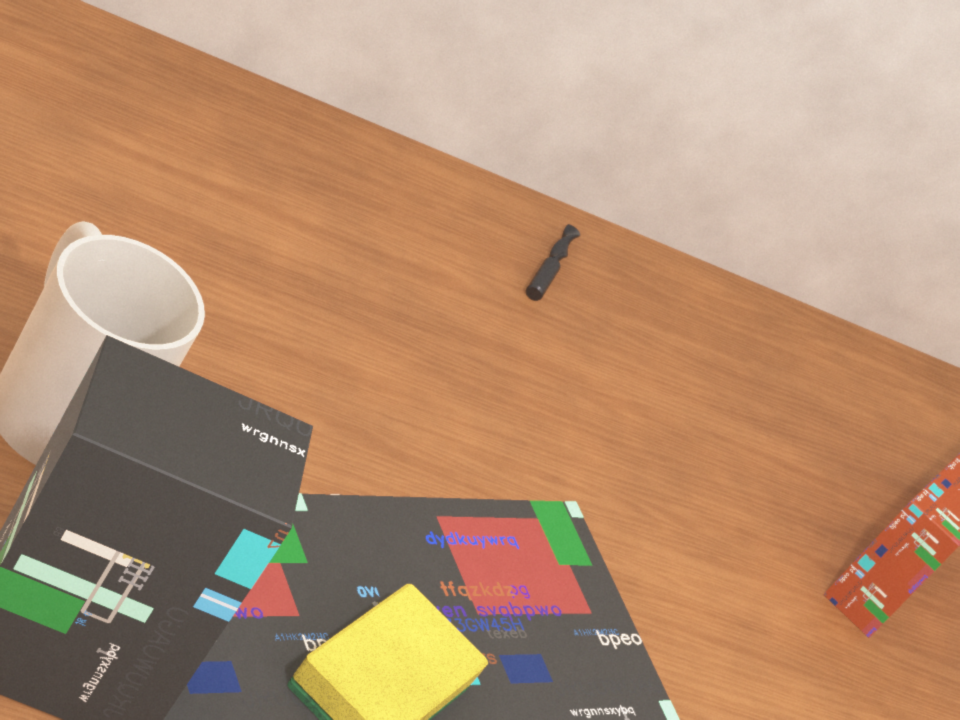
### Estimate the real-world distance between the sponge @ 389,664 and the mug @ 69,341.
8.6 inches

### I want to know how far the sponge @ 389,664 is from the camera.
40.6 inches

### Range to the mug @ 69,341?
39.3 inches

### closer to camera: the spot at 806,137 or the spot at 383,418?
the spot at 383,418

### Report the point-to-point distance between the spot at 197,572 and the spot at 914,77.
27.3 inches

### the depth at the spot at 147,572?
34.8 inches

